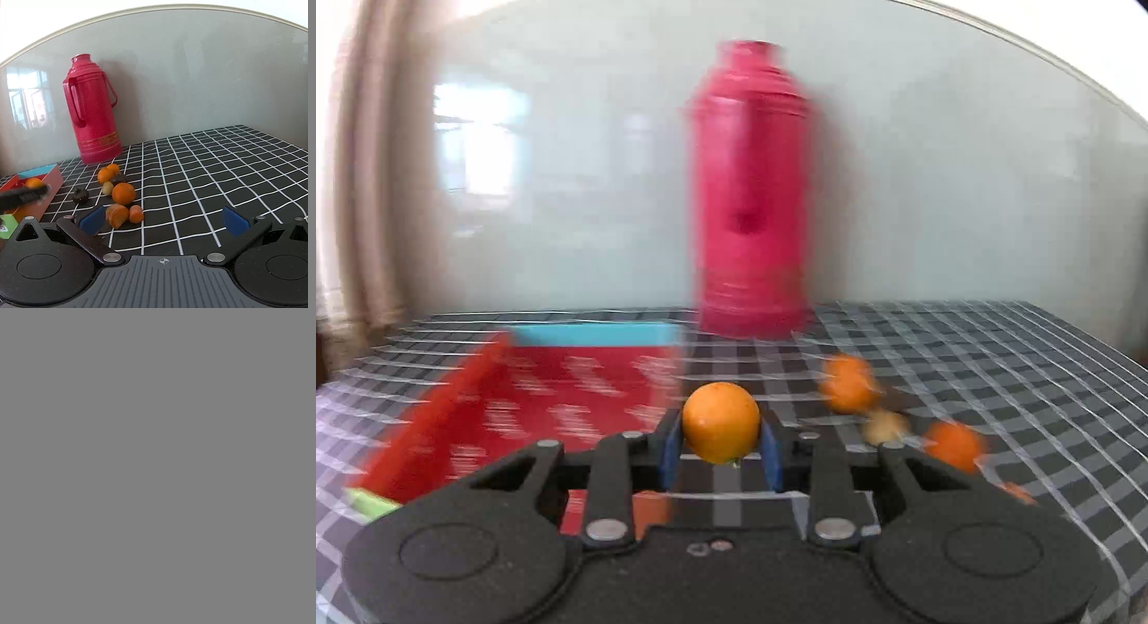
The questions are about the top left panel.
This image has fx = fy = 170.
Query: Which of the black white-grid tablecloth at (211, 170) or the point at (242, 184) is the shorter distance from the camera?
A) the point at (242, 184) B) the black white-grid tablecloth at (211, 170)
Result: A)
Query: distance camera the point at (45, 43)
A) 794 mm B) 530 mm C) 1783 mm D) 1190 mm
Result: B)
Query: How far does the point at (70, 282) lie from the point of view of this shot?
A) 74 mm B) 20 mm C) 39 mm D) 11 mm
Result: C)
Query: Between the point at (72, 198) and the point at (288, 211), which is at greater depth?
A) the point at (288, 211) B) the point at (72, 198)
Result: B)
Query: Where along the depth axis is the point at (265, 233), counting from the camera?
A) 43 mm B) 66 mm
Result: B)
Query: how far away is the point at (70, 282) from the black white-grid tablecloth at (211, 170)
A) 737 mm B) 356 mm C) 1527 mm
Result: B)
Query: The point at (283, 194) — depth?
A) 55 mm B) 226 mm C) 112 mm D) 458 mm
Result: B)
Query: Any idea how far the point at (72, 198) is from the point at (288, 211)?
A) 228 mm B) 135 mm C) 384 mm D) 646 mm
Result: C)
